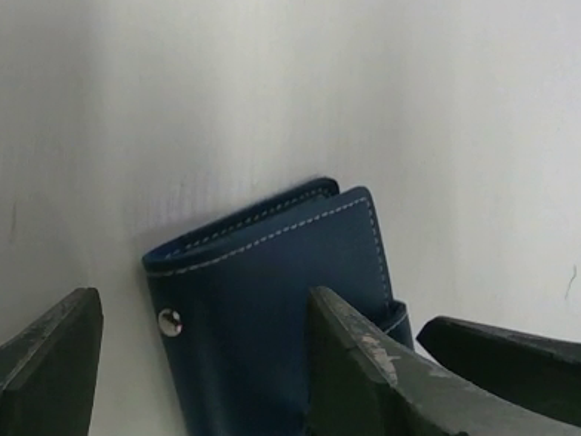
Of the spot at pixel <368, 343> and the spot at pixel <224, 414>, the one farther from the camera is the spot at pixel <224, 414>.
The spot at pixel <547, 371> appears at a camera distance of 16.6 cm.
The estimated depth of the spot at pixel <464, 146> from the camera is 24.9 cm.
